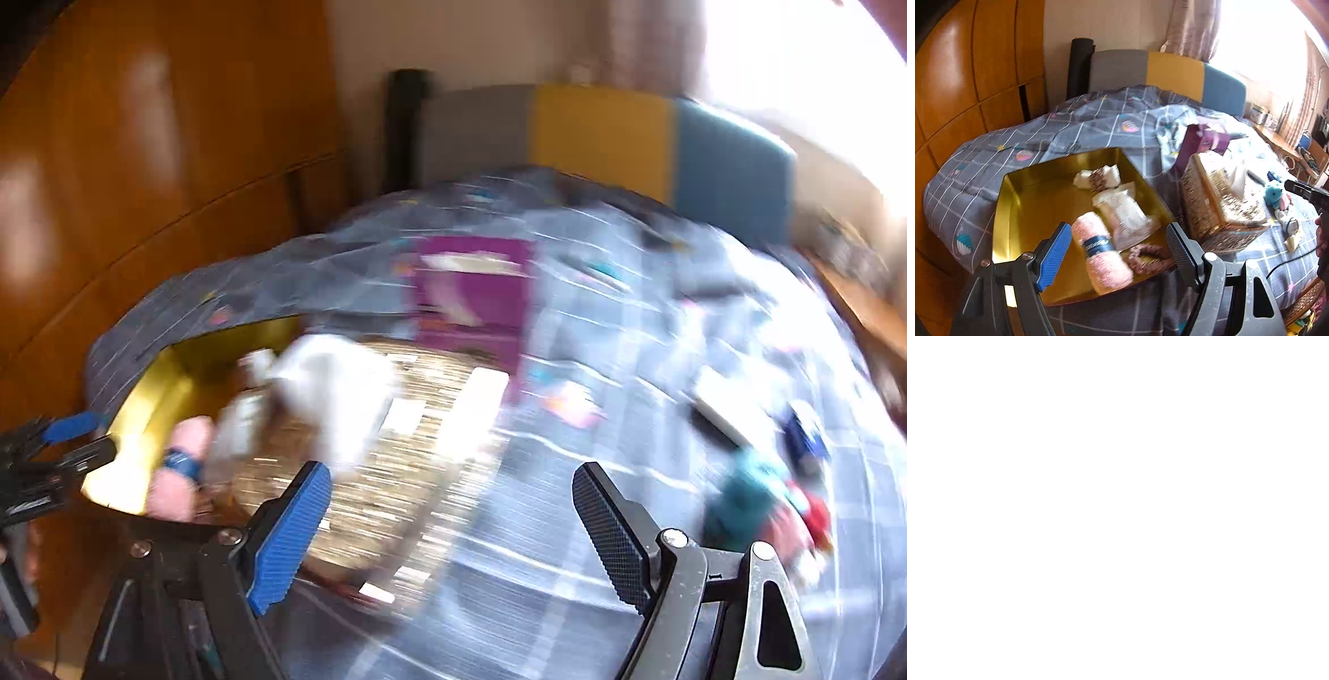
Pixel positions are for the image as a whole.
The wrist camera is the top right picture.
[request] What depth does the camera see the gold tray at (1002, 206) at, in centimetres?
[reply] 25 cm
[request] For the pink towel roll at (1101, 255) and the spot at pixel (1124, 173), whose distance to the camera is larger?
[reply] The spot at pixel (1124, 173)
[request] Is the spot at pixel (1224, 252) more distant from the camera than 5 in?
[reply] Yep
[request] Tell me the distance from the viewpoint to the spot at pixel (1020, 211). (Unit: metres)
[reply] 0.28 m
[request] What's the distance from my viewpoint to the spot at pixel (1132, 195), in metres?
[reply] 0.28 m
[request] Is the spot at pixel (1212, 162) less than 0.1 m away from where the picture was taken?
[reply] Nope
